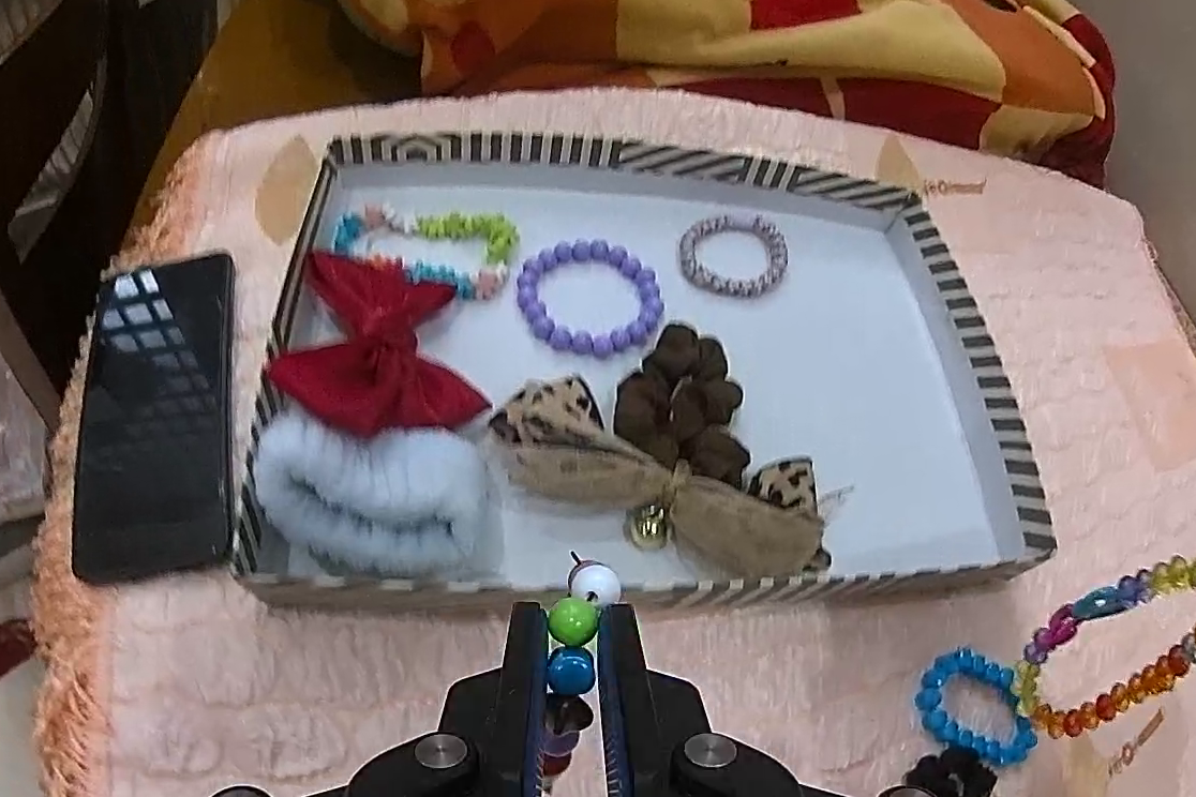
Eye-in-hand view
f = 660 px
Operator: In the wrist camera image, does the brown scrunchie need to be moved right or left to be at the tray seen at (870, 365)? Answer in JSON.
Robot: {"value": "right"}
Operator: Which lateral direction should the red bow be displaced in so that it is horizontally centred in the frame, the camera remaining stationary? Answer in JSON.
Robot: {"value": "right"}
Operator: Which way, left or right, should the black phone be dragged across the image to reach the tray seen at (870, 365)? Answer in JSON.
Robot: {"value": "right"}
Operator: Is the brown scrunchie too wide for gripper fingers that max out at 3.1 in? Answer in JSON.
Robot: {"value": false}
